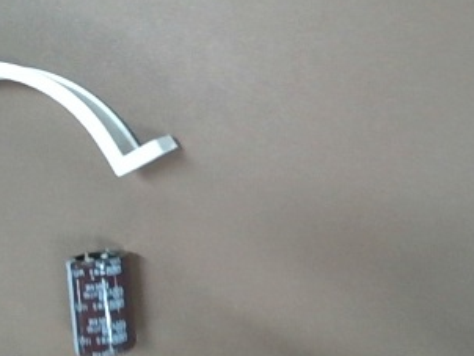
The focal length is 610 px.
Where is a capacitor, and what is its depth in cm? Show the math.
Location: (96, 275)
Endpoints: (71, 308), (131, 301)
Size in pixels = sqrt((131 - 71)^2 + (308 - 301)^2) = 60 px
Real size ≈ 2.8 cm
Depth = focal length * real size / size in pixels = 610 * 2.8 / 60 = 28.5 cm
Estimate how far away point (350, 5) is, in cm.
29.0
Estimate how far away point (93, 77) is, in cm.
30.6
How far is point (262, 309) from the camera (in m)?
0.30
